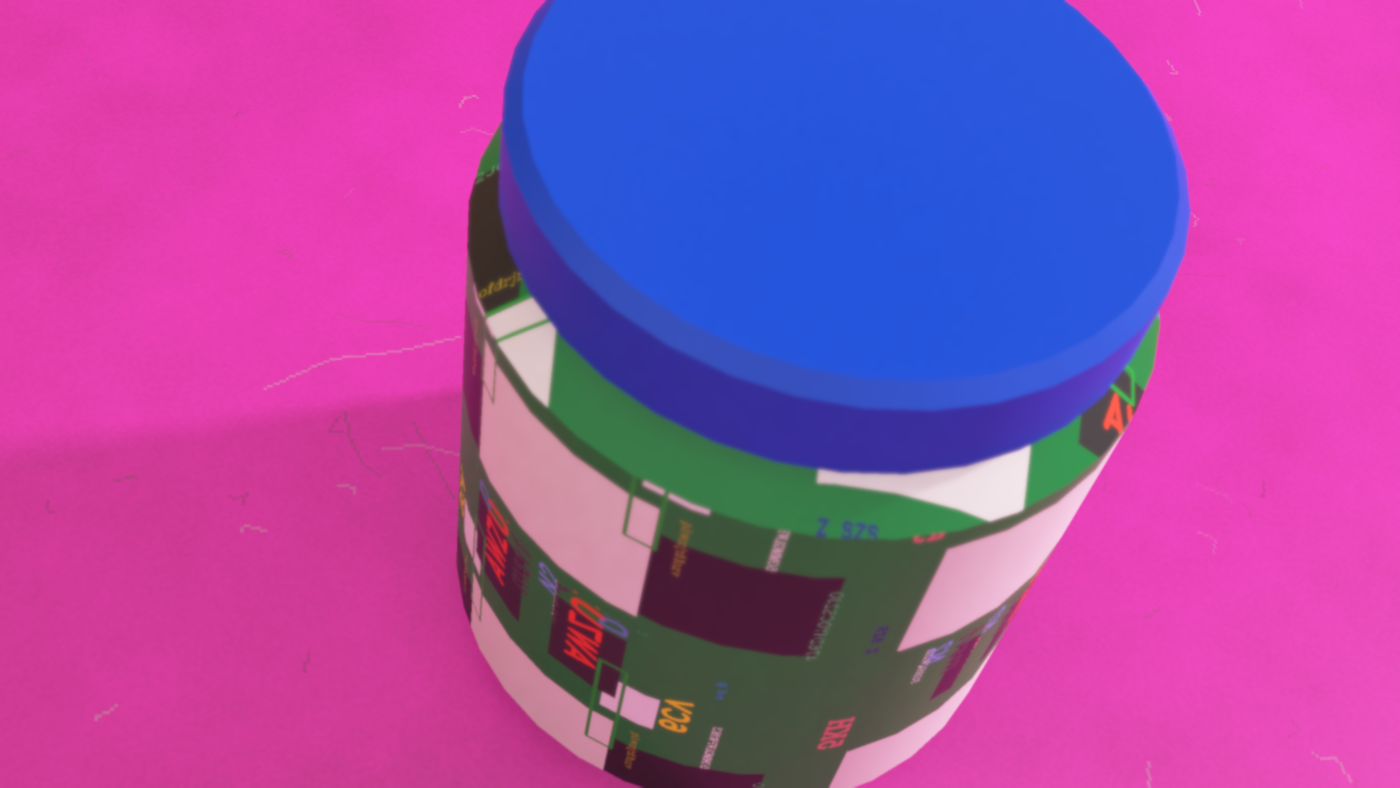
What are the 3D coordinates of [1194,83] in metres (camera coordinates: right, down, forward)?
(0.103, -0.065, 0.336)

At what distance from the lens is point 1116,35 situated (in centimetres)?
34.2

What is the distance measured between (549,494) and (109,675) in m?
0.084

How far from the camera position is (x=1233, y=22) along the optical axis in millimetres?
350

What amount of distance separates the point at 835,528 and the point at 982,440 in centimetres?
1.7

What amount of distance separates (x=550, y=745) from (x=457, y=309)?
81 mm

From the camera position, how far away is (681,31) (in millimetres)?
178

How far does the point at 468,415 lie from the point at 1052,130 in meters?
0.077

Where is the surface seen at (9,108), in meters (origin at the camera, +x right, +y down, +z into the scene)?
(-0.123, -0.051, 0.286)

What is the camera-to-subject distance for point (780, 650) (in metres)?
0.184

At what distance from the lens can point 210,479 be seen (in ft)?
0.807

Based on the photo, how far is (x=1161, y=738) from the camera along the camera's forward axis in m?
0.242

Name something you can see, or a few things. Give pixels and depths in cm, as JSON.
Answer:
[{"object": "jar", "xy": [794, 364], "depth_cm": 15.1}]

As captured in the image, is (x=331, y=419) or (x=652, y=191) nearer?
(x=652, y=191)

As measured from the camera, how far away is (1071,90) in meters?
0.181

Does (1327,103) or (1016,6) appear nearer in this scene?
(1016,6)

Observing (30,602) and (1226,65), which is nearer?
(30,602)

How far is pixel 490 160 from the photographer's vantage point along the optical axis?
188mm
